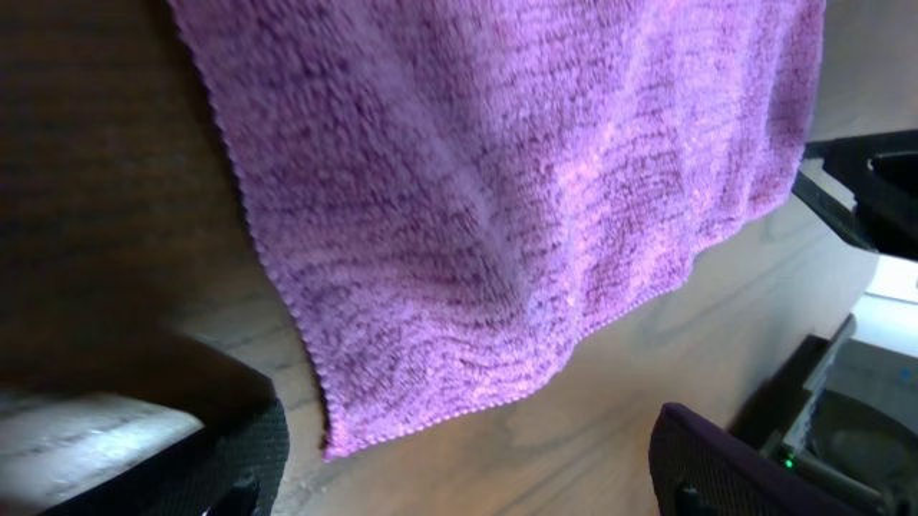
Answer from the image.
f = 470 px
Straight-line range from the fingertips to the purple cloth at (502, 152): 6.2 cm.
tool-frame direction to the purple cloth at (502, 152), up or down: Up.
